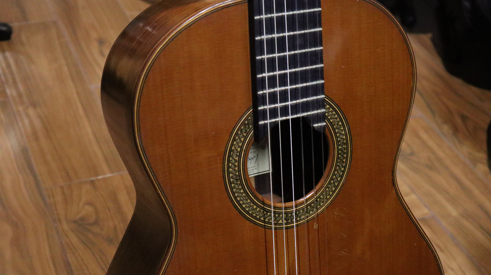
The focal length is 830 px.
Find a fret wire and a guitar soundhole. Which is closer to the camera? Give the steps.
Fret wire: at (287, 13), depth ≈ 73.0 cm
Guitar soundhole: at (291, 161), depth ≈ 84.6 cm
Compare the depths: 73.0 < 84.6
Answer: fret wire
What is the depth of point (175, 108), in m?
0.724
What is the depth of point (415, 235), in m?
0.881
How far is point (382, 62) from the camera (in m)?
0.804
